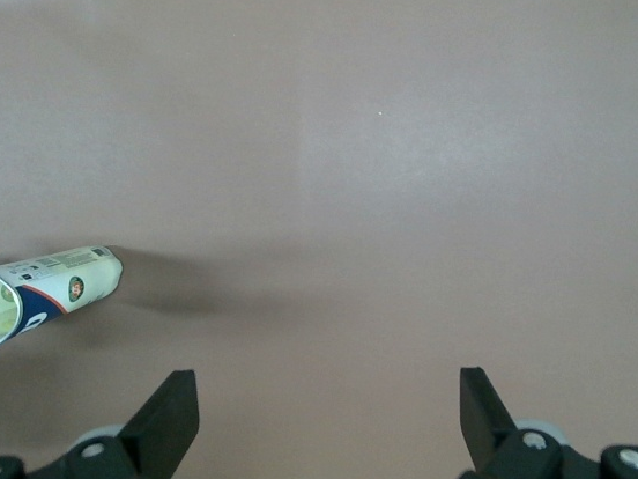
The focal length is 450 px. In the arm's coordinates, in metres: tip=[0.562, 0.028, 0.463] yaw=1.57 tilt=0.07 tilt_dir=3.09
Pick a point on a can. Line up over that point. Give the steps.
Can: at (50, 281)
Where the gripper would land: (347, 241)
Gap right in the picture ≈ -0.310 m
Gap up in the picture ≈ -0.020 m
Picture right, in the arm's axes = (cos(yaw), sin(yaw)) = (cos(1.57), sin(1.57)) = (0.001, 1.000)
Picture up, in the arm's axes = (-sin(yaw), cos(yaw)) = (-1.000, 0.001)
Move = gap right * picture right + gap up * picture up = -0.310 * (0.001, 1.000) + (-0.020) * (-1.000, 0.001) = (0.020, -0.310) m
Target = tip + move = (0.562, 0.028) + (0.020, -0.310) = (0.582, -0.282) m
Length of the move = sqrt(0.020^2 + (-0.310)^2) = 0.311 m
Lined up already (within 0.02 m)? 0.311 >= 0.02, so no
